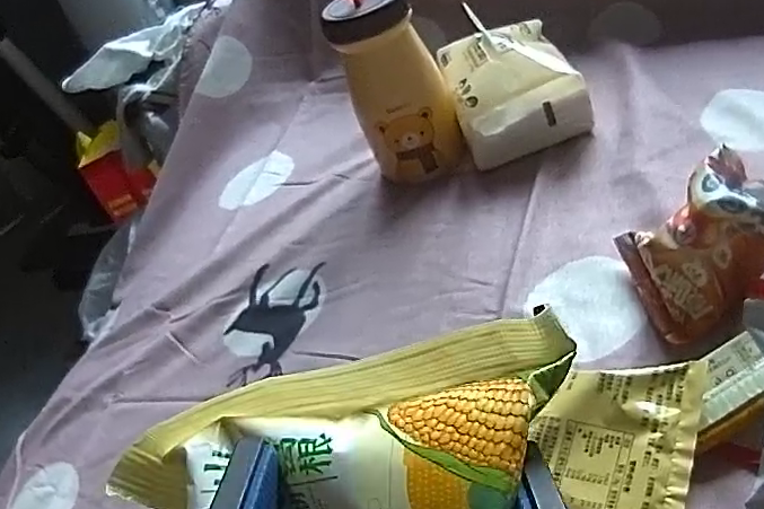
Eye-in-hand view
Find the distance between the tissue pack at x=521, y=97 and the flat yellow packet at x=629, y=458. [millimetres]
Best guess: 268 mm.
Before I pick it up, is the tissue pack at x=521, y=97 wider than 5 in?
No
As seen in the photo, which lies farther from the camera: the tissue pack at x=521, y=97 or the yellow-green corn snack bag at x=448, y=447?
The tissue pack, by depth.
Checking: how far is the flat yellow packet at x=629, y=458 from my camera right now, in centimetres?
Approximately 25.4 cm.
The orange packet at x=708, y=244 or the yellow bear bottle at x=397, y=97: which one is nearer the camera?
The orange packet.
